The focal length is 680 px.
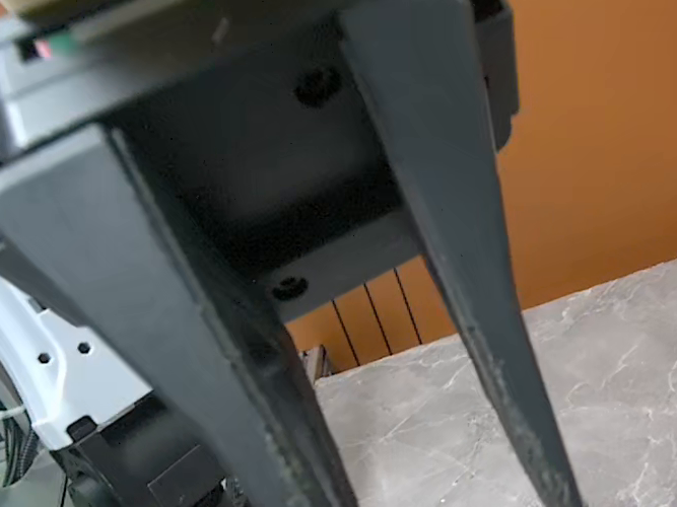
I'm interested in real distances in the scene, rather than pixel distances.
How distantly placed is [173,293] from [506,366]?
4.7 cm

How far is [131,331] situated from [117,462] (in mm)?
336

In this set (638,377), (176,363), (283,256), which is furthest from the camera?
(638,377)

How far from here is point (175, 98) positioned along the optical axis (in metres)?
0.117

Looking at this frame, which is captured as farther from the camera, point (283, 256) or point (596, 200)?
point (596, 200)

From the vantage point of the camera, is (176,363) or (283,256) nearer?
(176,363)

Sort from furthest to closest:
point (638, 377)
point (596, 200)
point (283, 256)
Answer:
point (596, 200) > point (638, 377) > point (283, 256)

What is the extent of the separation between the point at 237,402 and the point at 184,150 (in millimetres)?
42

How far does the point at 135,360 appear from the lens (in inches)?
4.17

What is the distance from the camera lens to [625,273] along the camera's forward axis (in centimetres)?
73.1

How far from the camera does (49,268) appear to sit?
110 mm

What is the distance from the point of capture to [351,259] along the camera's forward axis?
0.155 meters

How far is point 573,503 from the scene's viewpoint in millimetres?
94

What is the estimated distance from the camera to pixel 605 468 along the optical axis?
43.5 centimetres

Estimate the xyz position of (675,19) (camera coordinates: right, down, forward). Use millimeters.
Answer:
(333, -224, 647)

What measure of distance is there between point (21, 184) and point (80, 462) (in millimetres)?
337

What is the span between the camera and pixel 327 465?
0.377 ft

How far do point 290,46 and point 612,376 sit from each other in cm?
48.1

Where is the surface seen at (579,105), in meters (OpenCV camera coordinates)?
(0.244, -0.144, 0.682)

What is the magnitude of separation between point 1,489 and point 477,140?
2.527 ft

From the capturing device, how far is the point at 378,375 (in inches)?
26.74

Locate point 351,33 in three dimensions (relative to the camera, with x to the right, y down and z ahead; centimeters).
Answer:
(0.3, -3.1, 11.1)

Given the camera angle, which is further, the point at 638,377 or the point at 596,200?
the point at 596,200
